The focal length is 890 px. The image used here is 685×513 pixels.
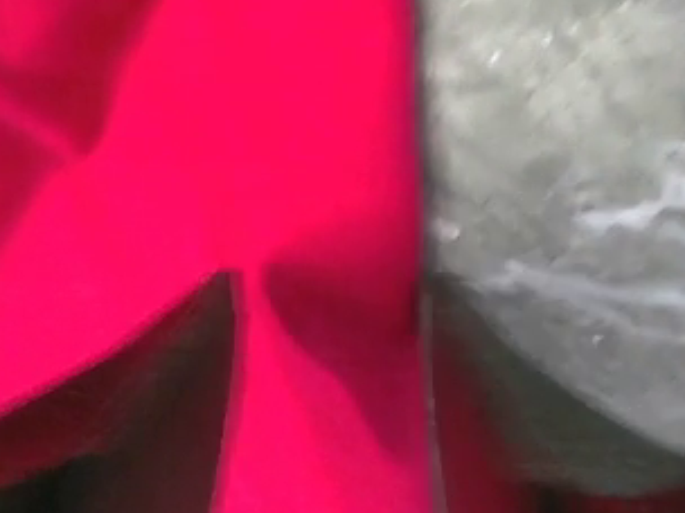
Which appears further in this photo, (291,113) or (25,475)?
(291,113)

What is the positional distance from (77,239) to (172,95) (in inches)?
1.51

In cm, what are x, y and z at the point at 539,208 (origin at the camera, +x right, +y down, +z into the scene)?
(3.1, -0.8, 14.0)

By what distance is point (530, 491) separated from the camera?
0.064m

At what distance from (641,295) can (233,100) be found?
0.073 metres

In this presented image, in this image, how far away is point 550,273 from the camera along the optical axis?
14.5 cm

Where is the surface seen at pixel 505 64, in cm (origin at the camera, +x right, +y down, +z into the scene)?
(2.4, -2.9, 13.1)

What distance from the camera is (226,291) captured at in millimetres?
132

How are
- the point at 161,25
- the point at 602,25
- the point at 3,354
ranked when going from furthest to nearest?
the point at 3,354
the point at 161,25
the point at 602,25

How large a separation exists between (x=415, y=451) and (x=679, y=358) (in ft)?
0.158

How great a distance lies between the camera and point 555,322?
149mm

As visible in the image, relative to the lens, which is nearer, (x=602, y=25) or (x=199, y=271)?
(x=602, y=25)

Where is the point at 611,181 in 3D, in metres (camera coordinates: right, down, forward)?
(0.041, -0.012, 0.134)

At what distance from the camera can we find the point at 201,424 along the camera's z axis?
0.375ft

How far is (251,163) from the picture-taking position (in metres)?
0.148

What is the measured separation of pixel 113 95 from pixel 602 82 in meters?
0.082

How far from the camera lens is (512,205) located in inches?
5.57

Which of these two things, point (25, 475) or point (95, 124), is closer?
point (25, 475)

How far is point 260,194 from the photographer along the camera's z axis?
0.491ft

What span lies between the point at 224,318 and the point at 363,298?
3.0cm

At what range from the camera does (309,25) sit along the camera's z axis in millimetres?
134

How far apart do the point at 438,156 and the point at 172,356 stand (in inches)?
2.28

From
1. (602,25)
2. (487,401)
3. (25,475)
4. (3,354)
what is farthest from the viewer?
(3,354)
